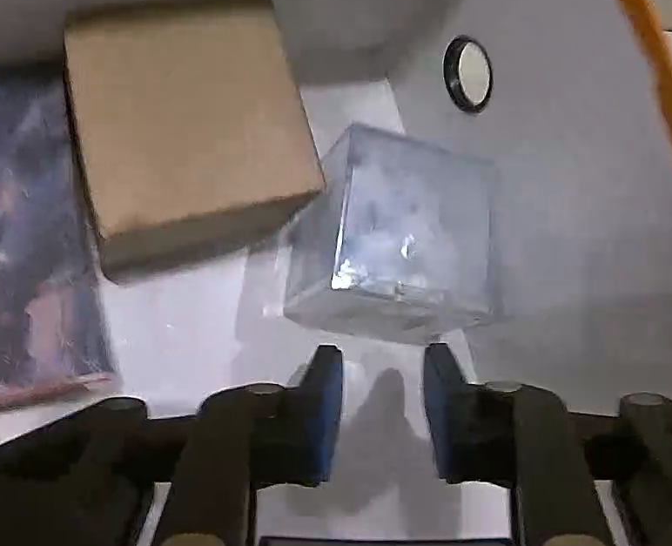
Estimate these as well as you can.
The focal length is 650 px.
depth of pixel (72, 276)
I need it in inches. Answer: I'd estimate 5.7 in.
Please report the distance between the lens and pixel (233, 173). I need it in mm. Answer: About 142 mm from the camera.
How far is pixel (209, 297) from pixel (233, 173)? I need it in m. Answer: They're about 0.046 m apart.
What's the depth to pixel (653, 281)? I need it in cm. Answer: Roughly 13.6 cm from the viewpoint.
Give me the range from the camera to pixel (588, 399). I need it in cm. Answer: It's roughly 16.3 cm from the lens.
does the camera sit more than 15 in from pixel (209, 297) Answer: No.
